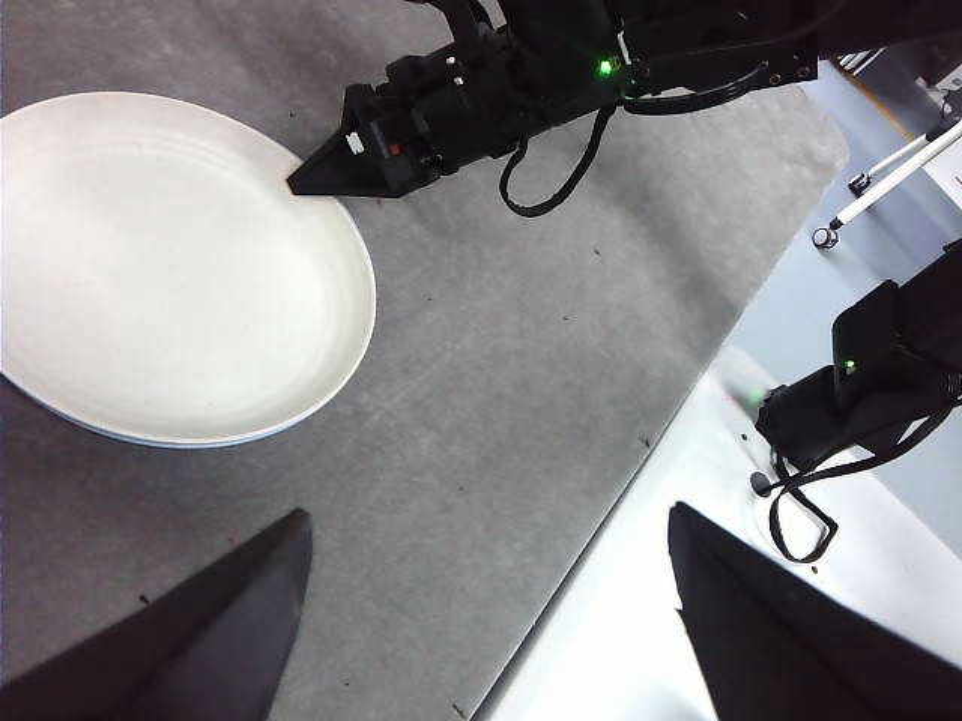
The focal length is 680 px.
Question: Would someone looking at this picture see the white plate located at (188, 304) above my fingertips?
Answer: yes

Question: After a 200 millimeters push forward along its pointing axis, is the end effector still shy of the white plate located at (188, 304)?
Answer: yes

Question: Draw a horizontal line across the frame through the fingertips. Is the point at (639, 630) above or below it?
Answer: below

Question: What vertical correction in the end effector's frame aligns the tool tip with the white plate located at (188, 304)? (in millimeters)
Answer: down by 25 millimeters

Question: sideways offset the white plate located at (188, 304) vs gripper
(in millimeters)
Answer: left by 158 millimeters

